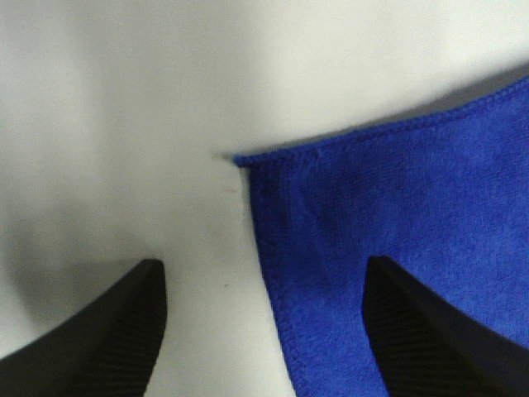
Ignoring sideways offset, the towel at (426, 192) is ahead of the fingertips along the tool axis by 0.024 metres.
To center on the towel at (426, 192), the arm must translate right.
